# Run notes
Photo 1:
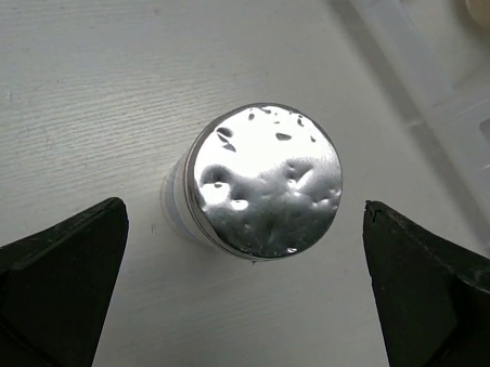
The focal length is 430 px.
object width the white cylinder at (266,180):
0.058 m
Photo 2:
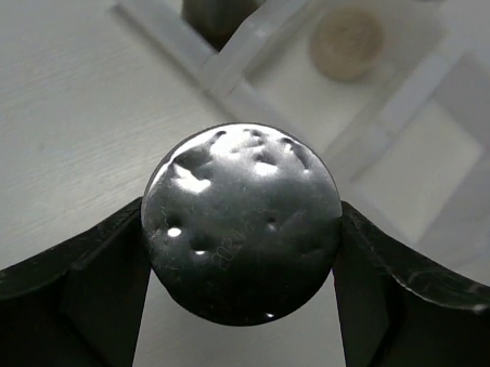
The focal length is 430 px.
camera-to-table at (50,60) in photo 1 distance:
0.275 m
